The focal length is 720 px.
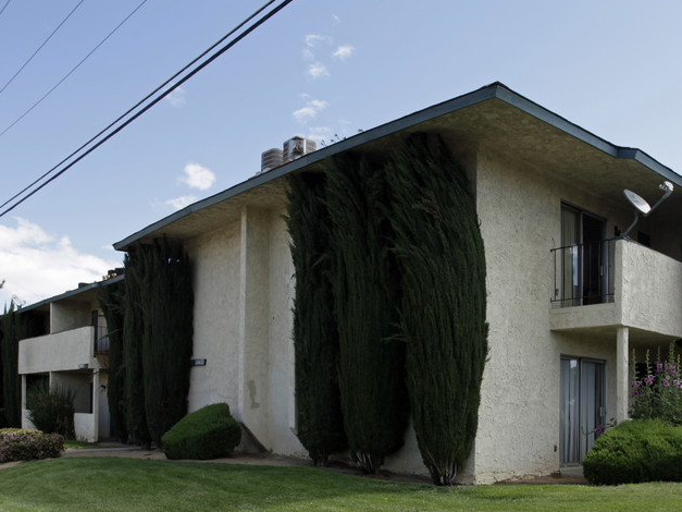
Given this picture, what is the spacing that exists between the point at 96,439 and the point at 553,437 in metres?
14.5

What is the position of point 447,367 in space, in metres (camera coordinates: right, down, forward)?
(1.50, 1.57, 9.92)

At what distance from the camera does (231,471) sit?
11.1 m

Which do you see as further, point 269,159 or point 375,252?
point 269,159

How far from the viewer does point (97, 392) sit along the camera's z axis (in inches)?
887

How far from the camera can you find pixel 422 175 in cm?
1040

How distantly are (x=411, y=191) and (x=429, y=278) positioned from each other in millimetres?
1298

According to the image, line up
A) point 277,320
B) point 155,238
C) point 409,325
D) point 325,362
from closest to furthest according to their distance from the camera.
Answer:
point 409,325, point 325,362, point 277,320, point 155,238

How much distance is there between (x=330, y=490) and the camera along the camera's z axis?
29.9ft

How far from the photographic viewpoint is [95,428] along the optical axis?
21.5 metres

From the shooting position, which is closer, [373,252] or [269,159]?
[373,252]

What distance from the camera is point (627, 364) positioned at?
37.8 ft

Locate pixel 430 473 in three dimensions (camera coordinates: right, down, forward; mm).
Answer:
(1324, 3210, 10360)

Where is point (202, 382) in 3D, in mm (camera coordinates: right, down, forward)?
(-3267, 3022, 17057)

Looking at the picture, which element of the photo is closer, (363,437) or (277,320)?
(363,437)

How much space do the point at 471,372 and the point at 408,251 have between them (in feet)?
6.34

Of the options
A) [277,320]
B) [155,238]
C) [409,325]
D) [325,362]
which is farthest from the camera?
[155,238]

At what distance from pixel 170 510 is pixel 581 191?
942 centimetres

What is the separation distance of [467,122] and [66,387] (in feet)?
65.0

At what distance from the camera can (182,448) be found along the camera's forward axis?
13895 mm

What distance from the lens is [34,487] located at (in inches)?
413

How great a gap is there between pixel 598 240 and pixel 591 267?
74 cm

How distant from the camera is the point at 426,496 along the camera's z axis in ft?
28.4
